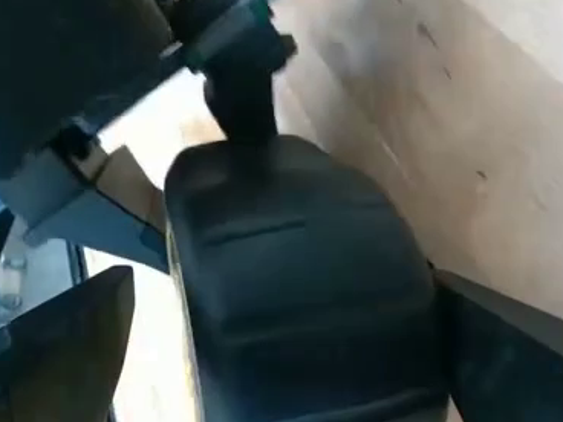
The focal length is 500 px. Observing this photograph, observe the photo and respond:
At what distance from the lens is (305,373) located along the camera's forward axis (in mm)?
91

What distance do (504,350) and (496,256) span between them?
2.44 inches

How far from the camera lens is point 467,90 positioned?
0.152 m

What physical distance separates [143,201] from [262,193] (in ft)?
0.167

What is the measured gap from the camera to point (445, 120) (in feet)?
0.513

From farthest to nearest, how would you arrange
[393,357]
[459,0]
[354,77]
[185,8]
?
1. [354,77]
2. [459,0]
3. [185,8]
4. [393,357]

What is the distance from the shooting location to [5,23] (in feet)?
0.293

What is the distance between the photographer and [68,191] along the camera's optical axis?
127 millimetres

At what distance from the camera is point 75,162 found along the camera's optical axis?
12.8 cm

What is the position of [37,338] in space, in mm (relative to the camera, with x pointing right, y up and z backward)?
(-34, -18, -67)

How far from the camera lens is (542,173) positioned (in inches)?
5.25

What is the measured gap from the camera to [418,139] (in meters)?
0.163

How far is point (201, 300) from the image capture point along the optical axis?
93 mm

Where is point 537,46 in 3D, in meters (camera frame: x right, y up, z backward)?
(0.067, 0.044, -0.137)

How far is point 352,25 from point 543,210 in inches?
3.93

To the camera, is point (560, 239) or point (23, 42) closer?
point (23, 42)

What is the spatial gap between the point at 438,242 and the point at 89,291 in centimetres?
10.6

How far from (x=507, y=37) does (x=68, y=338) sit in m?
0.137

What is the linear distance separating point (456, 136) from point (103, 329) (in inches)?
4.57

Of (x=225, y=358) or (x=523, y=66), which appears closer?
(x=225, y=358)

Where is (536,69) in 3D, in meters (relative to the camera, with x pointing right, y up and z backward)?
(0.067, 0.038, -0.137)

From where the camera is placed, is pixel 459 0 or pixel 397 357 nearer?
pixel 397 357

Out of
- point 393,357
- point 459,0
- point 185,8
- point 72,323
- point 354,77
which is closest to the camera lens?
point 72,323
